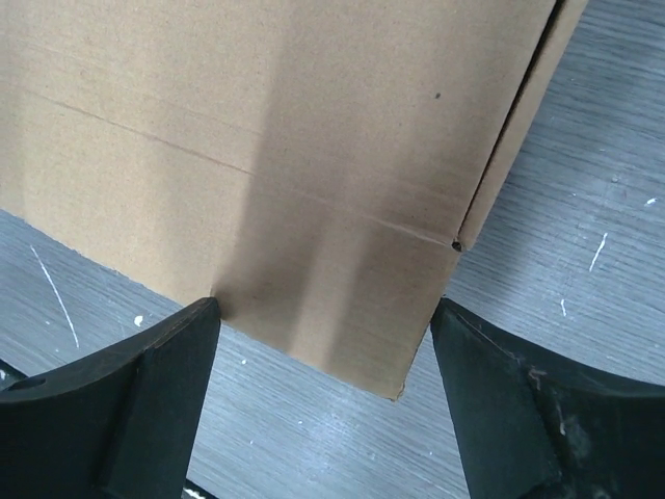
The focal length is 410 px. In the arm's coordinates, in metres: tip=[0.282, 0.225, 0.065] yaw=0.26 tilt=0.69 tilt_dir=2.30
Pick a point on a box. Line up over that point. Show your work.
Box: pixel (296, 160)
Going straight down, the gripper lands at: (321, 303)
Error right in the picture ≈ -0.003 m
Error up in the picture ≈ 0.051 m
Picture right, in the arm's axes = (cos(yaw), sin(yaw)) = (cos(0.26), sin(0.26)) = (0.966, 0.257)
Picture up, in the arm's axes = (-sin(yaw), cos(yaw)) = (-0.257, 0.966)
Move = error right × picture right + error up × picture up = -0.003 × (0.966, 0.257) + 0.051 × (-0.257, 0.966) = (-0.016, 0.048) m
Goal = tip + move = (0.282, 0.225) + (-0.016, 0.048) = (0.266, 0.273) m
Length of the move = √((-0.016)² + 0.048²) = 0.051 m
Already lined up (within 0.02 m)? 0.051 ≥ 0.02, so no
